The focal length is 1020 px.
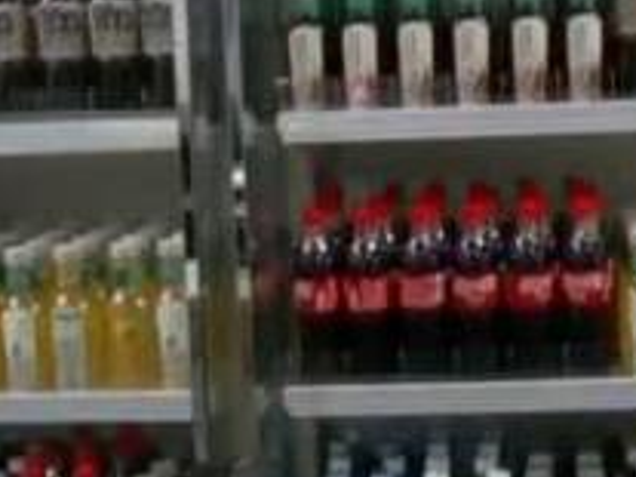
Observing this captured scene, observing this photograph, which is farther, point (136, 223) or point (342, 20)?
point (136, 223)

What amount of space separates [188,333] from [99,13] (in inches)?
17.85

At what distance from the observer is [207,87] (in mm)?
1252

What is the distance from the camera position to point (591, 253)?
4.180 ft

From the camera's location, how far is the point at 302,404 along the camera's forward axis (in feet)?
4.345

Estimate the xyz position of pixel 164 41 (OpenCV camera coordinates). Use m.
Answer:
(-0.200, -0.262, 1.394)

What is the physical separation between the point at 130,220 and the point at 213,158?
1.509 ft

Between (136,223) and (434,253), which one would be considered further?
(136,223)

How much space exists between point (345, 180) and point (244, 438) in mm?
486

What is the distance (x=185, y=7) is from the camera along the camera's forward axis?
1232mm

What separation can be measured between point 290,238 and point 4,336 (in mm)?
405

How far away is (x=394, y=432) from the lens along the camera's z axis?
1.536 meters

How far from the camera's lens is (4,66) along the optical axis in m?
1.438

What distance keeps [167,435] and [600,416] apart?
2.154ft

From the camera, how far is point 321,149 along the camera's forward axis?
157.2 centimetres

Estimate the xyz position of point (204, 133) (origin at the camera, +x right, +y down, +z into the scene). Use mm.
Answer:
(-132, -125, 1252)

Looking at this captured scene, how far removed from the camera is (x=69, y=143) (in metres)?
1.353

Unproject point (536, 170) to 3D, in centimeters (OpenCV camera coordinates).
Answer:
(34.2, -10.5, 156.2)

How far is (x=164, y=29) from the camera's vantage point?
1.390 meters

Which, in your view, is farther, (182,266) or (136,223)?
(136,223)

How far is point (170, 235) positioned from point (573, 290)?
57.0cm
